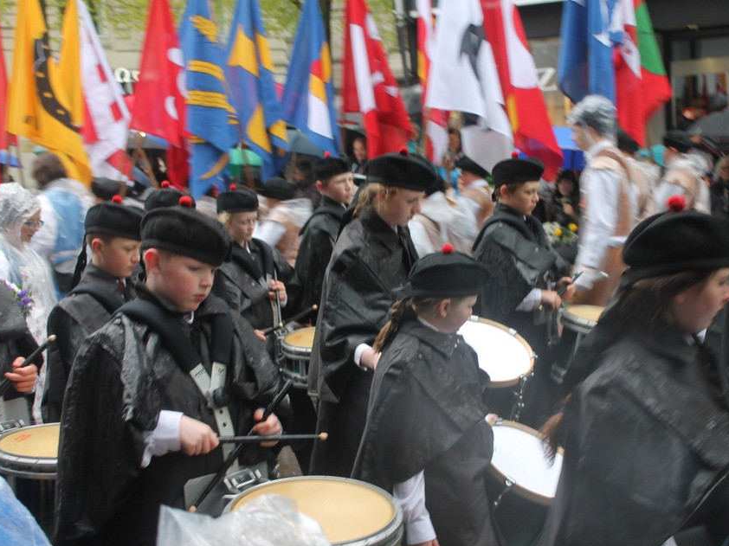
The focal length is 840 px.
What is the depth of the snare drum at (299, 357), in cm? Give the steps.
Edge pixels: (306, 326), (298, 387)
Real size ≈ 39.6 cm
Size in pixels = √((306 − 298)² + (387 − 326)²) = 62 px
Depth = focal length × real size / size in pixels = 840 × 39.6 / 62 = 536.5 cm
